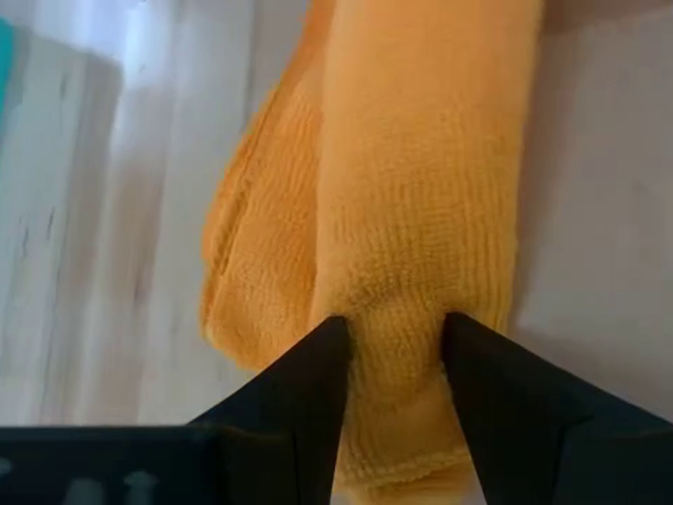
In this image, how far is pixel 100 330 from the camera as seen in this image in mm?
209

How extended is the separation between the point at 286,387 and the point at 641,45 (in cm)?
10.7

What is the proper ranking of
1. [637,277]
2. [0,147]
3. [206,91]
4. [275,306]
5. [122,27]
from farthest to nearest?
[0,147]
[122,27]
[206,91]
[275,306]
[637,277]

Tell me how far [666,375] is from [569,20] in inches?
3.37

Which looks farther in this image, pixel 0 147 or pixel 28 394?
pixel 0 147

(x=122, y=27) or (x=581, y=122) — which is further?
(x=122, y=27)

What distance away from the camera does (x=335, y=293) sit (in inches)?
4.18

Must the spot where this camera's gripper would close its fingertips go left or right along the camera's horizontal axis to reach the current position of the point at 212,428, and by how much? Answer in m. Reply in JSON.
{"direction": "left", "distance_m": 0.024}

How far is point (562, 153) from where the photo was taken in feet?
0.352

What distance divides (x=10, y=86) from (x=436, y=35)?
309mm

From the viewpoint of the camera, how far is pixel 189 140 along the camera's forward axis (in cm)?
18.9

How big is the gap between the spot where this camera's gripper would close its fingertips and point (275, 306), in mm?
37

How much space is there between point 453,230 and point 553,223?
1.00 inches

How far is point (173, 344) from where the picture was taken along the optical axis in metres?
0.179

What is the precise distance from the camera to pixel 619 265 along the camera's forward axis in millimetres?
98

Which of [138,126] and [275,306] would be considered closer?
[275,306]

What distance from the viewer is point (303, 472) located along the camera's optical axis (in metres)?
0.061

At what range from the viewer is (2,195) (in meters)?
0.289

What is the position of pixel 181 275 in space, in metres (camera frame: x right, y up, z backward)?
(-0.061, -0.009, -0.181)

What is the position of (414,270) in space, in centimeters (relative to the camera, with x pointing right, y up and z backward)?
(1.8, -0.4, -10.2)

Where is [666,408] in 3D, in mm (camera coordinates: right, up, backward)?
(68, -32, -90)

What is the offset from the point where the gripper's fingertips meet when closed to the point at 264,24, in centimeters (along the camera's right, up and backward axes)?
(-4.1, 10.6, -6.4)

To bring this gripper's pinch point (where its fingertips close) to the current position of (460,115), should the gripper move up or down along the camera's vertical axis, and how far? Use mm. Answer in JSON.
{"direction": "up", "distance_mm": 52}

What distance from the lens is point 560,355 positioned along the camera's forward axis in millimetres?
102

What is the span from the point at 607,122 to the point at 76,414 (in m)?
0.237

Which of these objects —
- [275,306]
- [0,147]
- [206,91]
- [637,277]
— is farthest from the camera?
[0,147]
